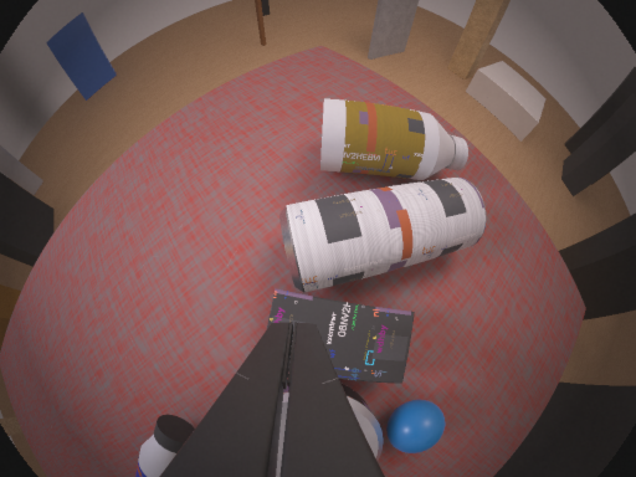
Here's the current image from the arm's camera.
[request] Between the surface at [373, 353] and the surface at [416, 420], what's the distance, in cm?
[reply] 5.5
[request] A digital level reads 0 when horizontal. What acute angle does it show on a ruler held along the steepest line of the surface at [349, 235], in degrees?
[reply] 15
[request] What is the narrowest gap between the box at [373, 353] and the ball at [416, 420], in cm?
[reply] 2.3
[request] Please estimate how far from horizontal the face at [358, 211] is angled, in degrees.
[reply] 11
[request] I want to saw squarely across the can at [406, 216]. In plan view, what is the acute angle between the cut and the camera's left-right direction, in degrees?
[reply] 73
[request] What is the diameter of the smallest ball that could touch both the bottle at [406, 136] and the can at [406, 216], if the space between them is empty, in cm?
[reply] 0.8
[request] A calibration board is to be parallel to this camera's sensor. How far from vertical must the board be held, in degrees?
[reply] 71
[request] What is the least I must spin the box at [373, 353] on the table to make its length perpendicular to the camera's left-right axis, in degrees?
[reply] 83
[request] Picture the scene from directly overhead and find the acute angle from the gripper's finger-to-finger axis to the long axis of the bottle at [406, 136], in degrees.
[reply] 2
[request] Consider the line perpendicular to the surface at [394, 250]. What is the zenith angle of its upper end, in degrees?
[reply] 45
